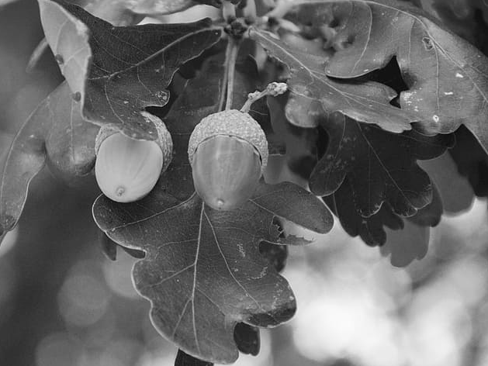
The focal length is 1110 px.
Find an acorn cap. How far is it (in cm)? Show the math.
Pixel: (231, 129)
Opposite edges: (194, 128), (266, 137)
Apparent size = sqrt((266 - 194)^2 + (137 - 128)^2) = 73 px
True size ≈ 1.6 cm
Distance from the camera = focal length * true size / apparent size = 1110 * 1.6 / 73 = 24.3 cm
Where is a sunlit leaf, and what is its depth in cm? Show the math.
Pixel: (329, 89)
Opposite edges: (250, 36), (406, 129)
Apparent size = sqrt((406 - 250)^2 + (129 - 36)^2) = 182 px
True size ≈ 4.2 cm
Distance from the camera = focal length * true size / apparent size = 1110 * 4.2 / 182 = 25.6 cm
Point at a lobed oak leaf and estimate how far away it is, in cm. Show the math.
Pixel: (209, 243)
Opposite edges: (186, 83), (228, 362)
Apparent size = sqrt((228 - 186)^2 + (362 - 83)^2) = 282 px
True size ≈ 6.5 cm
Distance from the camera = focal length * true size / apparent size = 1110 * 6.5 / 282 = 25.6 cm
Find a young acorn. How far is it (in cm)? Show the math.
Pixel: (227, 158)
Opposite edges: (221, 209), (233, 110)
Apparent size = sqrt((233 - 221)^2 + (209 - 110)^2) = 100 px
True size ≈ 2.2 cm
Distance from the camera = focal length * true size / apparent size = 1110 * 2.2 / 100 = 24.4 cm
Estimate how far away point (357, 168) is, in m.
0.279
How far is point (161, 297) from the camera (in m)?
0.239
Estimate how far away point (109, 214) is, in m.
0.255
